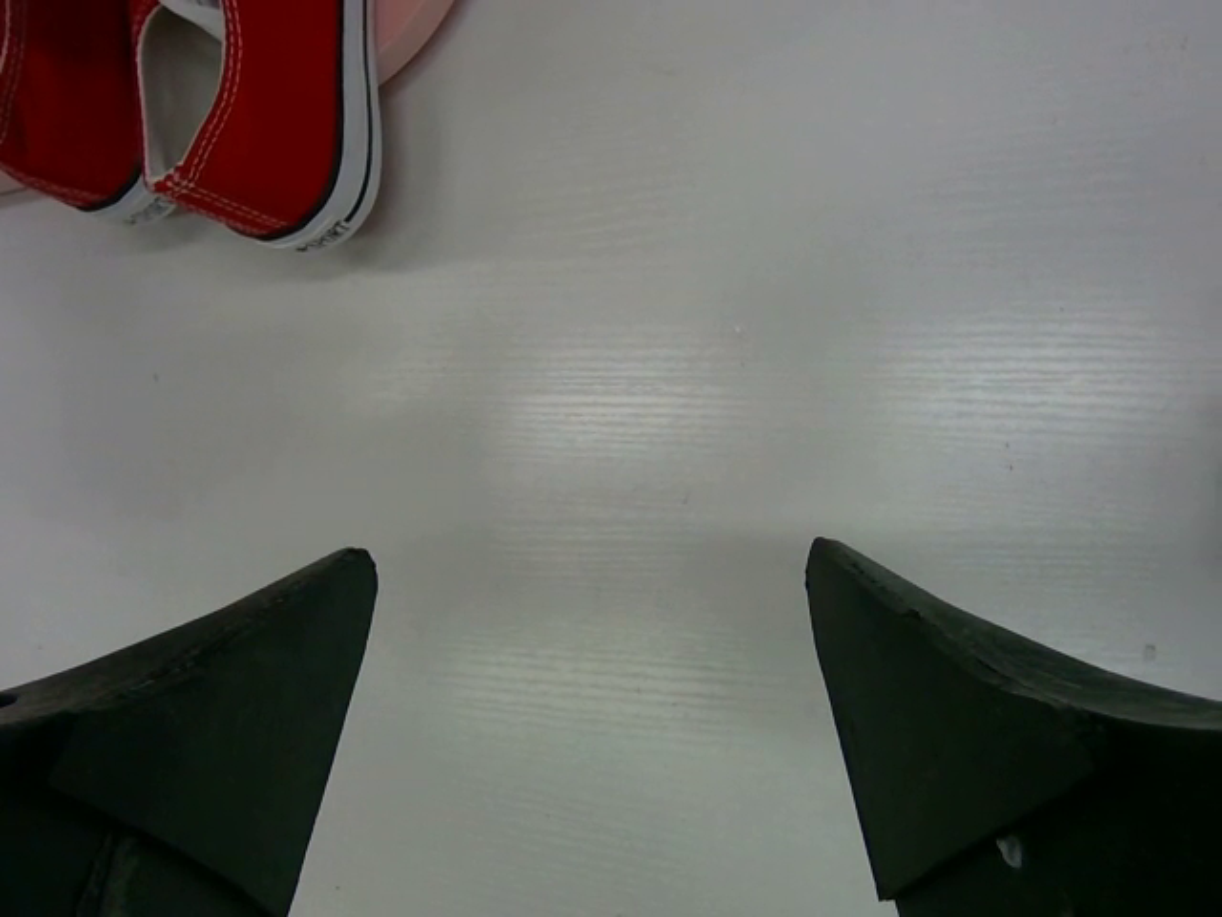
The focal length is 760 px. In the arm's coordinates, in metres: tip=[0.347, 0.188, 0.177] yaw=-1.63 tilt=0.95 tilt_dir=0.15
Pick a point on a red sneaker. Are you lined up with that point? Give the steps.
Red sneaker: at (260, 132)
Spot straight below the gripper: (711, 529)
Error right in the picture ~ -0.130 m
Error up in the picture ~ 0.135 m
Picture right, in the arm's axes = (cos(yaw), sin(yaw)) = (cos(-1.63), sin(-1.63)) = (-0.059, -0.998)
Picture up, in the arm's axes = (-sin(yaw), cos(yaw)) = (0.998, -0.059)
Move = error right * picture right + error up * picture up = -0.130 * (-0.059, -0.998) + 0.135 * (0.998, -0.059) = (0.142, 0.122) m
Goal = tip + move = (0.347, 0.188) + (0.142, 0.122) = (0.489, 0.310) m
Length of the move = sqrt(0.142**2 + 0.122**2) = 0.187 m
Lined up (within 0.02 m)? 0.187 >= 0.02, so no
